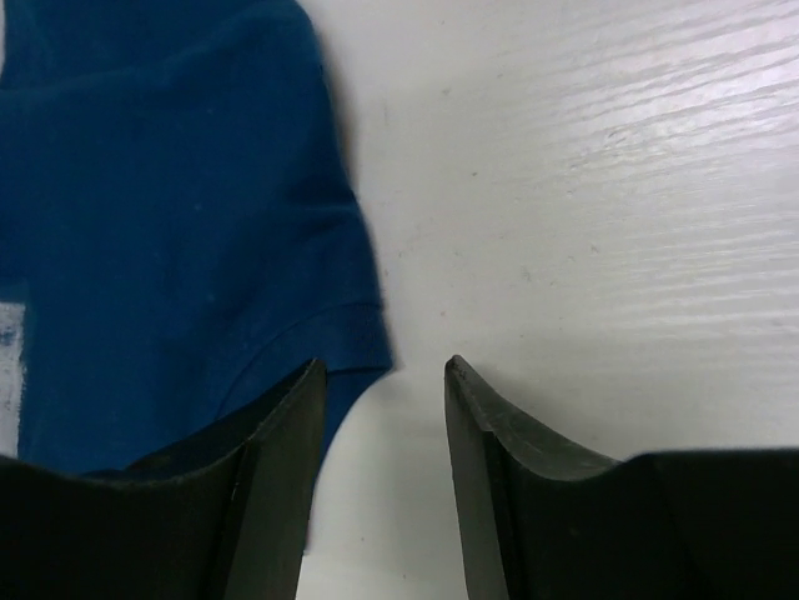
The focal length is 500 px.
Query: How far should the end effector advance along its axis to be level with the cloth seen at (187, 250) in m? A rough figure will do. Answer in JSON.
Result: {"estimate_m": 0.07}
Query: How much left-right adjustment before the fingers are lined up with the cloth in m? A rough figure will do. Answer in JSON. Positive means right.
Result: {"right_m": -0.08}
